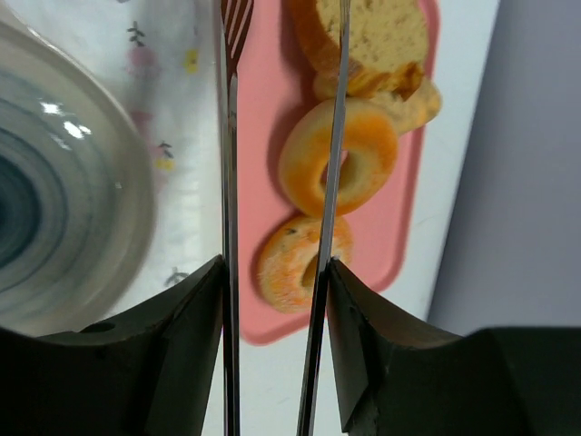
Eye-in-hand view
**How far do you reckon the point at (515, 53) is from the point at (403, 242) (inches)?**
9.9 in

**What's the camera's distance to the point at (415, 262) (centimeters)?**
45.9 cm

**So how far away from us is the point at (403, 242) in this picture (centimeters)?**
41.0 cm

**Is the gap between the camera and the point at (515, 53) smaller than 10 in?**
no

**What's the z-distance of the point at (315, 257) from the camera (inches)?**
11.9 in

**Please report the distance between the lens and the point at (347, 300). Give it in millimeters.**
98 mm

